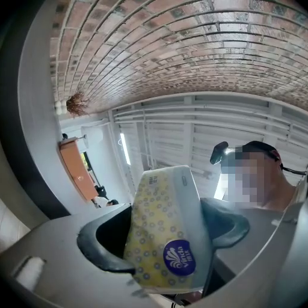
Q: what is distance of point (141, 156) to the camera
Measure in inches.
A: 121.8in
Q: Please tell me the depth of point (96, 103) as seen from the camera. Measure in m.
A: 1.449m
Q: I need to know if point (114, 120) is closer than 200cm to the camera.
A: no
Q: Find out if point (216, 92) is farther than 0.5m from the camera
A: yes
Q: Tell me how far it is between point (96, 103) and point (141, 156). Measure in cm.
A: 206.7cm
